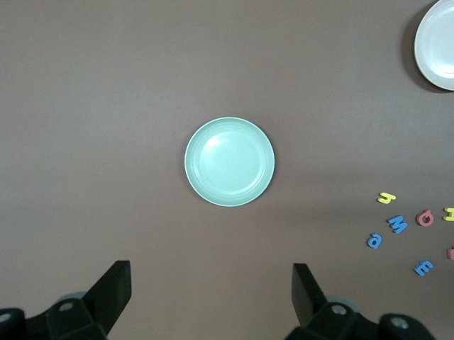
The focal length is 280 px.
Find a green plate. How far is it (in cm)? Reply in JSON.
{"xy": [229, 157], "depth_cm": 63.0}
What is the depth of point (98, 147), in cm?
64.2
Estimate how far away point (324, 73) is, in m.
0.61
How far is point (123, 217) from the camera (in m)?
0.66
